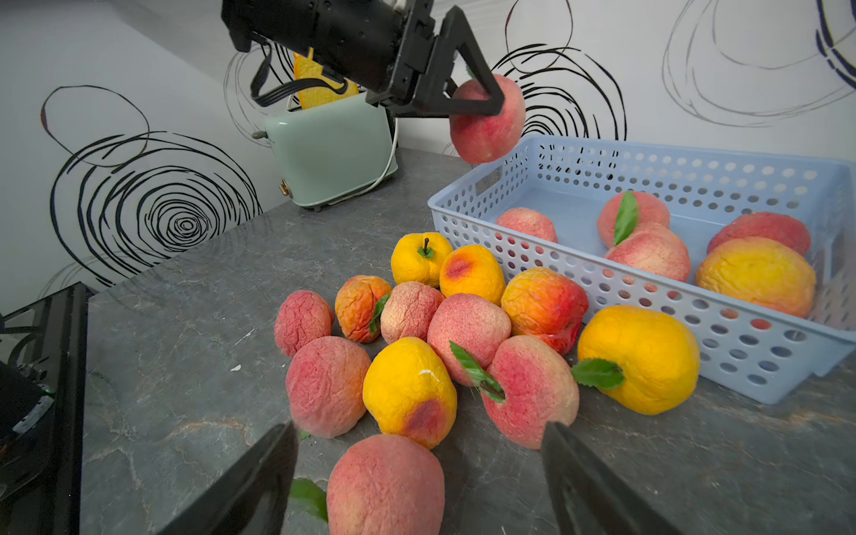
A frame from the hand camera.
Quick one: is the gripper right or left of the leaf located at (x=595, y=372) in the frame?
a) left
b) right
Answer: a
Please indicate whether the robot's gripper is to the left or right of the orange peach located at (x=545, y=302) in the image.
a) right
b) left
Answer: b
Measured against the pale blue perforated basket located at (x=762, y=348), does the orange peach sit left or right in the frame?
a) left
b) right
Answer: a
Would the gripper's fingertips pass the orange peach on a forward move of 80 millimetres?
a) No
b) Yes
Answer: a
Does moving the gripper forward 200 millimetres result in the fingertips passing the leaf?
a) No
b) Yes
Answer: b
